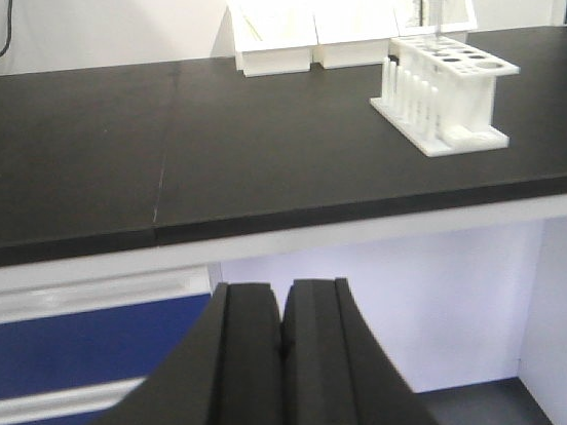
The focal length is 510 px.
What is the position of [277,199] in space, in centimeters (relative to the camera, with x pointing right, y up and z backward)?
(-0.6, 1.4, -53.9)

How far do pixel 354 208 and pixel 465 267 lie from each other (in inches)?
25.44

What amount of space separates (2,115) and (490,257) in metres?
0.97

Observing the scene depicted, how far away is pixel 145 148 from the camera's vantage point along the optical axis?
685 millimetres

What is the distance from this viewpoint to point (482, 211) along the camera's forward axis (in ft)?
1.84

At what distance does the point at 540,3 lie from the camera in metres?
1.22

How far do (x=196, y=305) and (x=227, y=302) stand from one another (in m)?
0.48

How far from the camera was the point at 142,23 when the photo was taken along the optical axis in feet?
3.65

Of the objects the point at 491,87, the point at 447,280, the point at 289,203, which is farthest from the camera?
the point at 447,280

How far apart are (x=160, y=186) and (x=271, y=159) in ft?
0.46

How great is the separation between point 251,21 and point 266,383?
3.357ft

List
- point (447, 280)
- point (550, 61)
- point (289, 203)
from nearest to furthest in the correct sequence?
point (289, 203) < point (550, 61) < point (447, 280)

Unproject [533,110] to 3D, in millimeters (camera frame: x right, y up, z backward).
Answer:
(355, 145, -722)

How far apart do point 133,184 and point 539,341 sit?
97.3 cm

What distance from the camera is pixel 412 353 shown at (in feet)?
3.87

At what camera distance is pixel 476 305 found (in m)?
1.14

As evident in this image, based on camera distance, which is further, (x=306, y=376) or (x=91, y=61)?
(x=91, y=61)

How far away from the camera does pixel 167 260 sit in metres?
0.53

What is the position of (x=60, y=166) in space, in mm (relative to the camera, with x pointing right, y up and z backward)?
(-287, 59, -649)

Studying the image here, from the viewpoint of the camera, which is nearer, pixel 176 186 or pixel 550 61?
pixel 176 186

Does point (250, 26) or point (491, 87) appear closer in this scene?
point (491, 87)

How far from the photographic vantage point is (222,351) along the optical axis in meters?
0.10

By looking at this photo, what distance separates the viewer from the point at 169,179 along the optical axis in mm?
599
